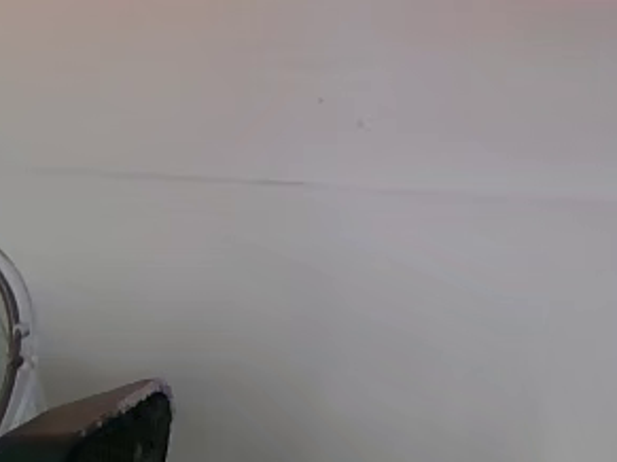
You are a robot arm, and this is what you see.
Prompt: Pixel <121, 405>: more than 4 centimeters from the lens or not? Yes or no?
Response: yes

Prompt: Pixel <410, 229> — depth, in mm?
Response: roughly 231 millimeters

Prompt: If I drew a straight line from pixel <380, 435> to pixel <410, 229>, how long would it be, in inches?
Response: roughly 3.0 inches

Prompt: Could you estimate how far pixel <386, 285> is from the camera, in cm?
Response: roughly 21.1 centimeters

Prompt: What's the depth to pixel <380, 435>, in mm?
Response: roughly 168 millimeters

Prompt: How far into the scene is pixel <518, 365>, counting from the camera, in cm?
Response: roughly 18.5 centimeters

